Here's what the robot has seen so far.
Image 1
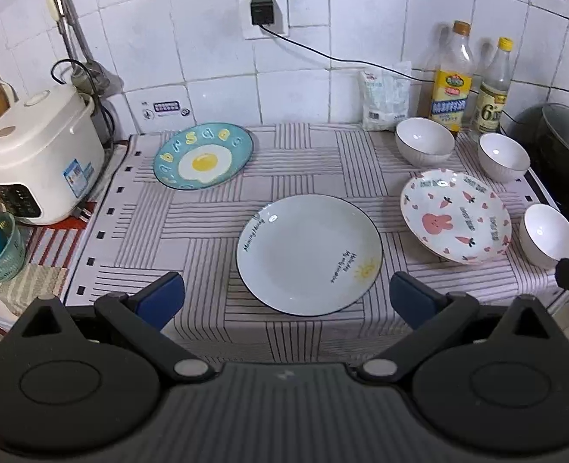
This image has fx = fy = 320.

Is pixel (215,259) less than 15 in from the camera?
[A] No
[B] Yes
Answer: A
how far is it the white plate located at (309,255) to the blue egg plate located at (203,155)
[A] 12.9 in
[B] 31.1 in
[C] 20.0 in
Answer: A
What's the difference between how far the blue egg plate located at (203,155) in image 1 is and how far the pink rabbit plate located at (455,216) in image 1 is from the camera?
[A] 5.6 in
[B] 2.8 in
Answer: A
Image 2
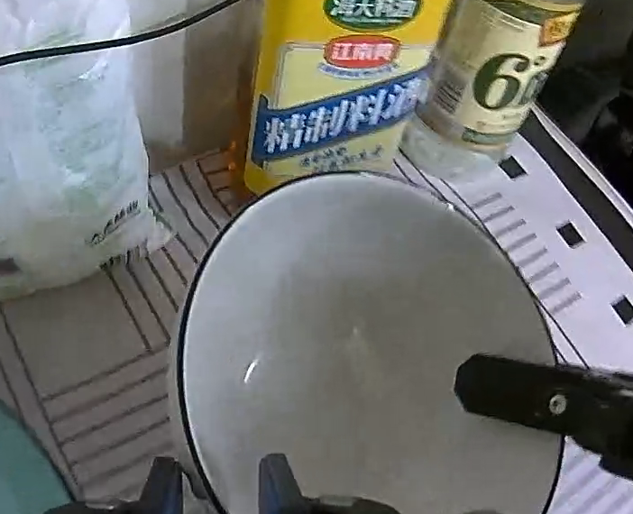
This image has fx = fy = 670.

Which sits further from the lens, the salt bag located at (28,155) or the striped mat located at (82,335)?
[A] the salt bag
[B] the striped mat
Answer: B
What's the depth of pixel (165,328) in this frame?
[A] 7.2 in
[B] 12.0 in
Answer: B
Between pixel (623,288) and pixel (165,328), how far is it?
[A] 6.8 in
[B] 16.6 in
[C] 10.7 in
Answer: C
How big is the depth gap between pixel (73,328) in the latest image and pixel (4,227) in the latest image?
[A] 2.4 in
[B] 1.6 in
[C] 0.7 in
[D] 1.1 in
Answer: B
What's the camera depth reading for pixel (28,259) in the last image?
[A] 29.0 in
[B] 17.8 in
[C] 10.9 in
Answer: C
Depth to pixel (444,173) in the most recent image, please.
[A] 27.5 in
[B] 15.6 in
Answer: B
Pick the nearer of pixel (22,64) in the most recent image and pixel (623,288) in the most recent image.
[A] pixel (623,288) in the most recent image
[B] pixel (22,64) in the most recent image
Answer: B
